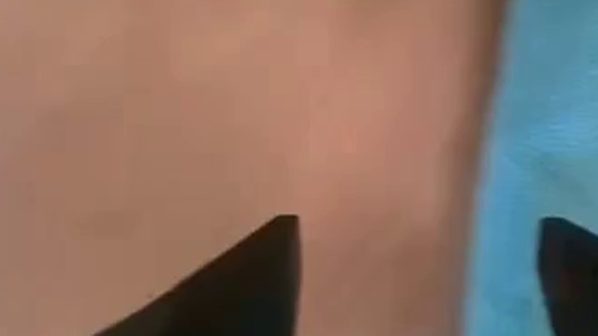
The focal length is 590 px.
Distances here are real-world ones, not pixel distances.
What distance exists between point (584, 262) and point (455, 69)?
2.80 inches

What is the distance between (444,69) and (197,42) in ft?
0.196

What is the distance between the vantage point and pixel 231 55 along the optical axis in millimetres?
140

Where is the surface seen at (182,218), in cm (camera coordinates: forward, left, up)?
(13.8, 2.6, -1.2)

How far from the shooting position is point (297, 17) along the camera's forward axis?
0.142 metres

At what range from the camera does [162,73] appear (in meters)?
0.139

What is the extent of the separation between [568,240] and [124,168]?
95 mm

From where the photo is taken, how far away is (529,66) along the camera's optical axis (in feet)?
0.463

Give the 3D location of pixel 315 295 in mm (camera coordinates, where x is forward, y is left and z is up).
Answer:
(140, -4, -30)

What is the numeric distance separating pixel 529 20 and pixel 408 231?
0.060 meters

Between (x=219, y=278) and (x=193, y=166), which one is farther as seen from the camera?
(x=193, y=166)

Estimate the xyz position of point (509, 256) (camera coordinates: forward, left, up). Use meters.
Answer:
(0.143, -0.053, -0.022)

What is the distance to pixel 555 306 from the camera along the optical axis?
0.298ft

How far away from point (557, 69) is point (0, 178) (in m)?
0.132

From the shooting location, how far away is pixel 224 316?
0.241 feet

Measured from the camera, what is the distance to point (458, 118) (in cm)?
14.4

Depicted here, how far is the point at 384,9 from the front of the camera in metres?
0.144

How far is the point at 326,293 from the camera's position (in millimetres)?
140

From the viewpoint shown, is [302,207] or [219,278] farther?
[302,207]

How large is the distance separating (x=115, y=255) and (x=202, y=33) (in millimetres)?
54

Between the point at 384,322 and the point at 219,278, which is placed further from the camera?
the point at 384,322
